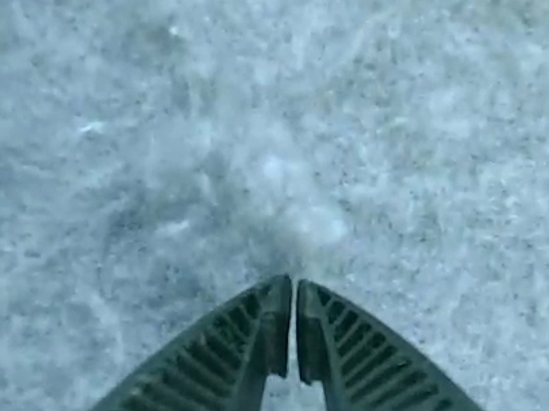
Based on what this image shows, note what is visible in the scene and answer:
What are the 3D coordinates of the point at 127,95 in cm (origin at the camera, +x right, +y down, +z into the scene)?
(-3.3, -2.5, 14.2)

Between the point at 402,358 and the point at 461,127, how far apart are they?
6.1cm

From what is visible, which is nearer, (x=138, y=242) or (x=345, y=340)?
(x=345, y=340)

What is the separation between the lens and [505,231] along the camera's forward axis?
0.13 m

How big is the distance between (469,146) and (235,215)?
55 millimetres

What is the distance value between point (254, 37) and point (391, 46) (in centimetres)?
3.2

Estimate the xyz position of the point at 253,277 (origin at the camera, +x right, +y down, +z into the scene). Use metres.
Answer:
(-0.004, 0.016, 0.135)

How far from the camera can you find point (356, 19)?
0.14m

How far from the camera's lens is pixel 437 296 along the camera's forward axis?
0.13 metres

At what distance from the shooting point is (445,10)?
0.14 metres

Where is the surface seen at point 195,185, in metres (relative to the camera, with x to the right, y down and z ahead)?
(-0.017, -0.004, 0.138)

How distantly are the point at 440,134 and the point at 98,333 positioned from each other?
87 millimetres

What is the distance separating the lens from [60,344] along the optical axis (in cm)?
13.7

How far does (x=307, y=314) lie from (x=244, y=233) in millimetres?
30

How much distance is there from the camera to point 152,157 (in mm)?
140

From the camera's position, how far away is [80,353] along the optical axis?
0.14 m

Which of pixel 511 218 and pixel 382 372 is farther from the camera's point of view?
pixel 511 218

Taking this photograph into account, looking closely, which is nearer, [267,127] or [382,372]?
[382,372]

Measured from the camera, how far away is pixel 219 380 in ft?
0.32

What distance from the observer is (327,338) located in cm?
10.6

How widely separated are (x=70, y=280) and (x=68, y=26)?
5.8 cm
